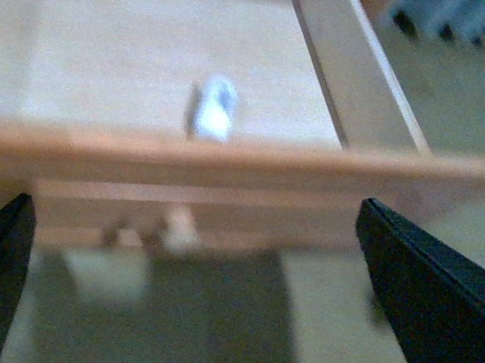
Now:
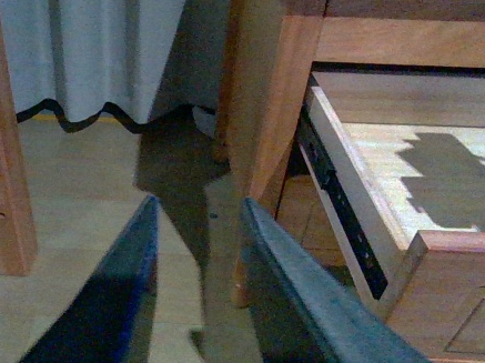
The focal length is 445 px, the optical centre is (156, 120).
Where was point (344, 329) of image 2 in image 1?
on the gripper
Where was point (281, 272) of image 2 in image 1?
on the gripper
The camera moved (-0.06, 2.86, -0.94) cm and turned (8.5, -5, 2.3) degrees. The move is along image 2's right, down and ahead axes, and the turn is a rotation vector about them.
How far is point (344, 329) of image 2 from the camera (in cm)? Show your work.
Same point in image 1: it moves with the camera, so can't triangulate
Estimated depth ≈ 6.2 cm
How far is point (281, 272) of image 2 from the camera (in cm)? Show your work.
Same point in image 1: it moves with the camera, so can't triangulate
Estimated depth ≈ 7.3 cm
